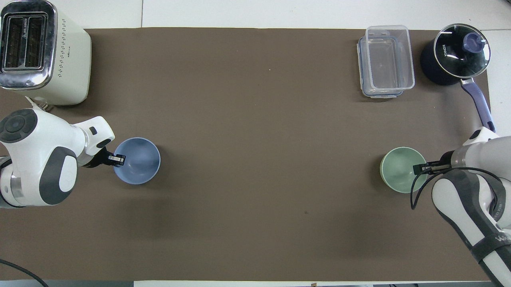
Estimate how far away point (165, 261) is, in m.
0.82
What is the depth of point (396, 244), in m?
0.82
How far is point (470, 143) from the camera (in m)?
0.61
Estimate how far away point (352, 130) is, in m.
0.86
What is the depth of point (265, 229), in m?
0.83
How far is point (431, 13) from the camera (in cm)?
91.3
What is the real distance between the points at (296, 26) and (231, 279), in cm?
82.7
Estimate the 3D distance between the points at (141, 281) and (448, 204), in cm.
81.5
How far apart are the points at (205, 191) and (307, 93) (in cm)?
44.7
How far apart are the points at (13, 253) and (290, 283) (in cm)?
82.7
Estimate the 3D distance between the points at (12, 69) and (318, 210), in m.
0.93
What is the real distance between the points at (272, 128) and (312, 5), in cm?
44.2
